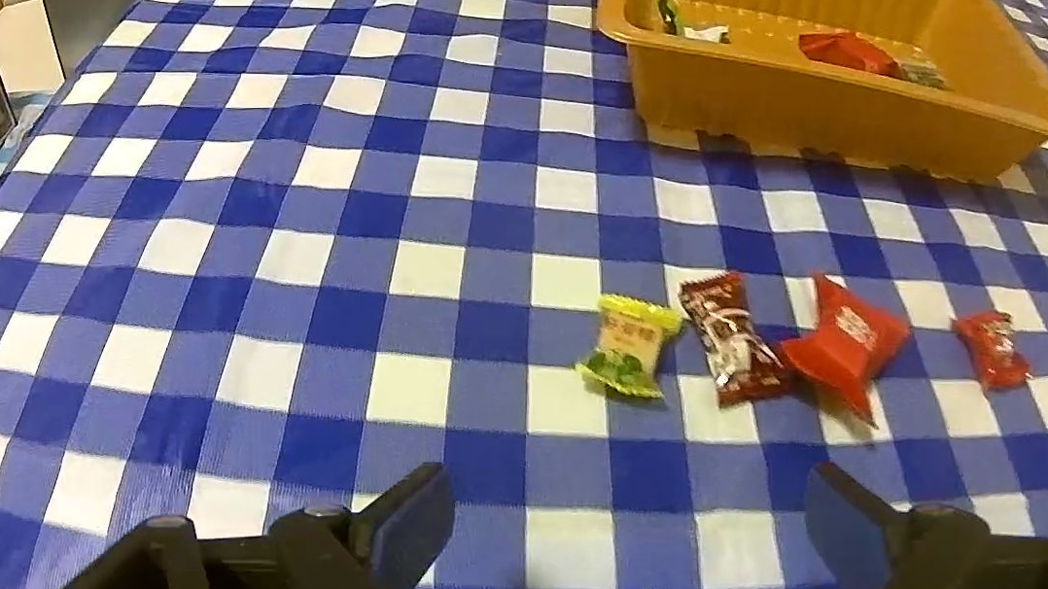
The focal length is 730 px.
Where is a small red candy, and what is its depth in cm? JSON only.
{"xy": [994, 350], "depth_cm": 28.1}
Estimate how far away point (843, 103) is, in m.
0.336
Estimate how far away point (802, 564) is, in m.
0.223
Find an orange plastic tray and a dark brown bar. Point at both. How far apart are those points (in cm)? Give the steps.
Orange plastic tray: pixel (846, 117), depth ≈ 34.6 cm
Dark brown bar: pixel (734, 342), depth ≈ 26.4 cm
Difference across the image ≈ 12.9 cm
Depth difference = 34.6 - 26.4 = 8.2 cm
Distance = √(difference across the image² + depth difference²) = √(12.9² + 8.2²) = 15.3 cm
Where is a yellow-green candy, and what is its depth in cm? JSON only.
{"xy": [629, 347], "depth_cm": 25.7}
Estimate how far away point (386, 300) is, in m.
0.263
